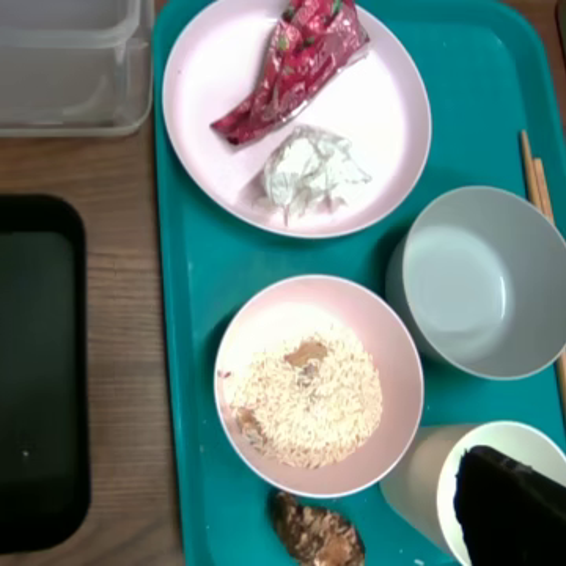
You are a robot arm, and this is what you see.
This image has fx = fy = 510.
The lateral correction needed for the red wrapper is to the right.
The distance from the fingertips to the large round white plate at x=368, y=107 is 33.4 centimeters.
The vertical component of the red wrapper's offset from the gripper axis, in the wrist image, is 7.1 centimeters up.
